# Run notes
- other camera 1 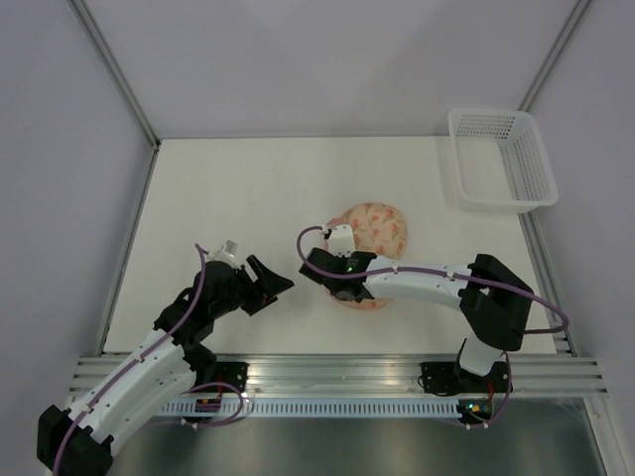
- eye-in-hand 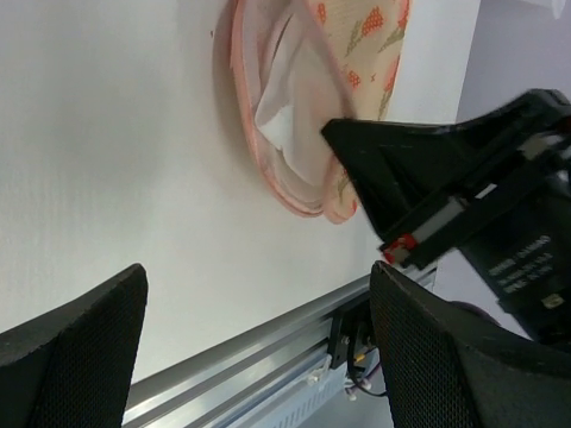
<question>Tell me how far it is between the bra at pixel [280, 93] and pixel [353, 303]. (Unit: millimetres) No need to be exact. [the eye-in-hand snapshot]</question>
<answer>311 millimeters</answer>
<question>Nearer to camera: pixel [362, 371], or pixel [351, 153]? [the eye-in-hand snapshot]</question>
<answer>Pixel [351, 153]</answer>
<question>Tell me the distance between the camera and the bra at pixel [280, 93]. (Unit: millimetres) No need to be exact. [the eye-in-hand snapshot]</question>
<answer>275 millimeters</answer>
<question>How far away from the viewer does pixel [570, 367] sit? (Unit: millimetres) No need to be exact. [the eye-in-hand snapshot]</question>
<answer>69 millimeters</answer>
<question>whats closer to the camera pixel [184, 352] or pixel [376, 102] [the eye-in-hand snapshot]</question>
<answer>Pixel [184, 352]</answer>
